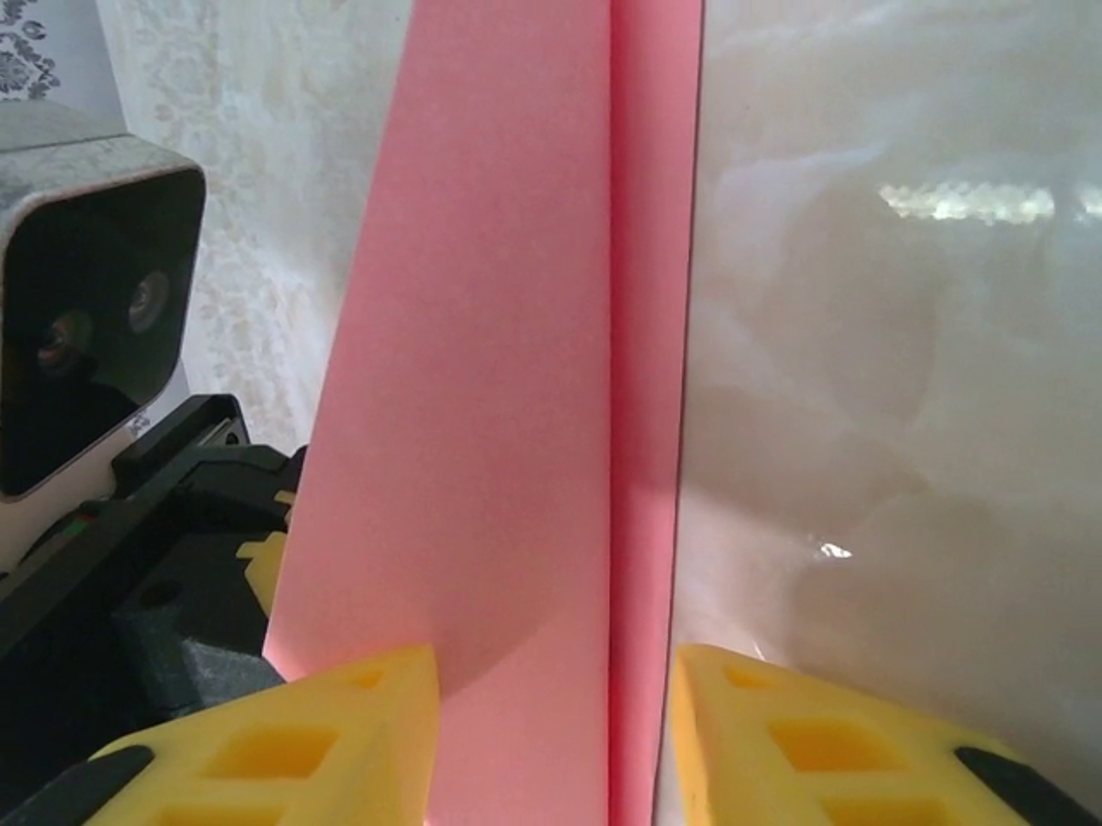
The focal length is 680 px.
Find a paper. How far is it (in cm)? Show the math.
Position in the image: (450, 529)
Edge pixels: (319, 413), (608, 413)
Size in the image = 608 − 319 = 289 px
True size ≈ 4.0 cm
Depth = focal length × true size ÷ size in the image = 680 × 4.0 ÷ 289 = 9.4 cm
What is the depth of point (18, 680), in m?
0.093
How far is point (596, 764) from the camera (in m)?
0.106
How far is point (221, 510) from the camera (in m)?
0.128
